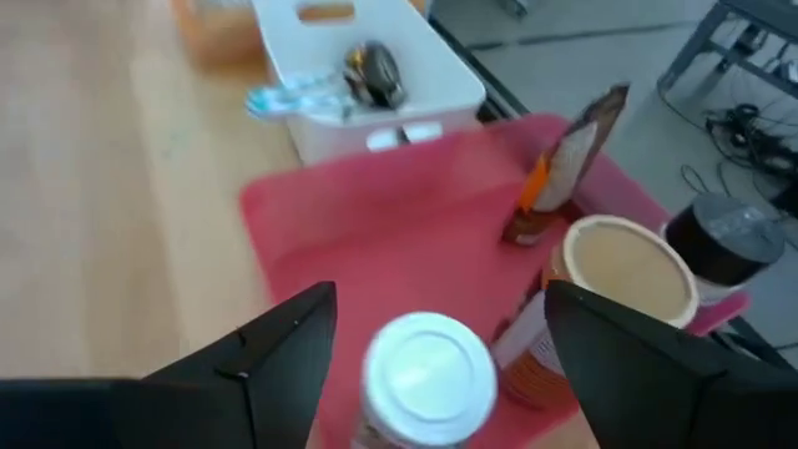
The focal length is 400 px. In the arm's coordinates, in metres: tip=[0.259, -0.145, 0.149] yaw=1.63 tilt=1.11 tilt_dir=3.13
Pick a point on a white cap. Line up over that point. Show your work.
White cap: at (428, 367)
Going straight down, the gripper lands at: (416, 357)
Gap right in the image ≈ 0.004 m
Gap up in the image ≈ -0.003 m
Image right, in the arm's axes = (cos(yaw), sin(yaw)) = (cos(1.63), sin(1.63)) = (-0.059, 0.998)
Image up, in the arm's axes = (-sin(yaw), cos(yaw)) = (-0.998, -0.059)
Move = gap right * image right + gap up * image up = 0.004 * (-0.059, 0.998) + (-0.003) * (-0.998, -0.059) = (0.003, 0.004) m
Goal = tip + move = (0.259, -0.145) + (0.003, 0.004) = (0.262, -0.141) m
Length of the move = sqrt(0.003^2 + 0.004^2) = 0.005 m
Lined up before moving (within 0.02 m)? 0.005 < 0.02, so yes
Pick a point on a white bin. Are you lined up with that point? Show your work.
White bin: at (308, 45)
Going straight down, the gripper lands at: (416, 357)
Gap right in the image ≈ -0.091 m
Gap up in the image ≈ 0.338 m
Image right, in the arm's axes = (cos(yaw), sin(yaw)) = (cos(1.63), sin(1.63)) = (-0.059, 0.998)
Image up, in the arm's axes = (-sin(yaw), cos(yaw)) = (-0.998, -0.059)
Move = gap right * image right + gap up * image up = -0.091 * (-0.059, 0.998) + 0.338 * (-0.998, -0.059) = (-0.332, -0.111) m
Goal = tip + move = (0.259, -0.145) + (-0.332, -0.111) = (-0.073, -0.256) m
Length of the move = sqrt((-0.332)^2 + (-0.111)^2) = 0.350 m
Lined up (within 0.02 m)? 0.350 >= 0.02, so no
